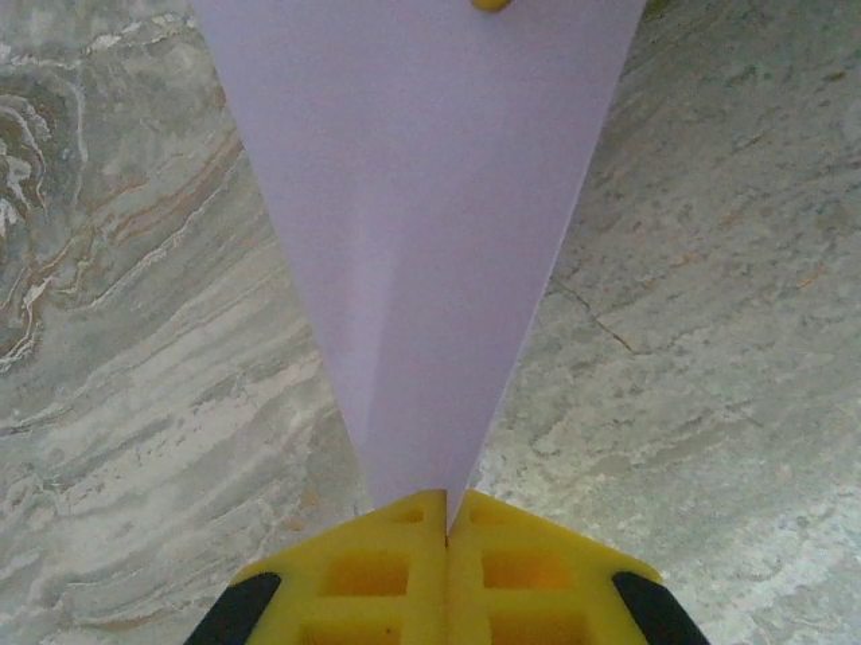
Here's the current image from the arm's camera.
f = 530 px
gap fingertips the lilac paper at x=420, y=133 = 75 millimeters.
